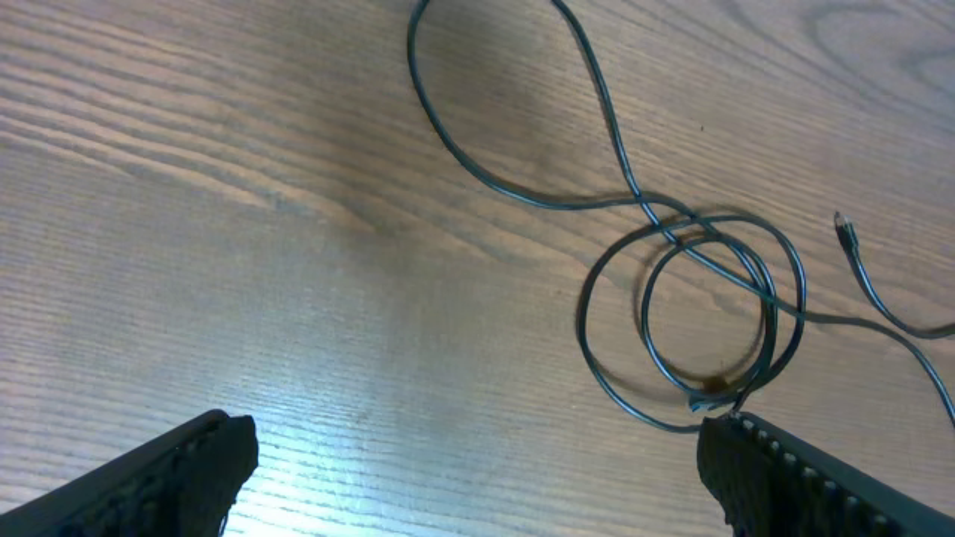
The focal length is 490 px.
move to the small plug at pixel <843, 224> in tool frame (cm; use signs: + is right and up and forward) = [28.7, -6.3, 28.7]
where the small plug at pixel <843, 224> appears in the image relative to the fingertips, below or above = above
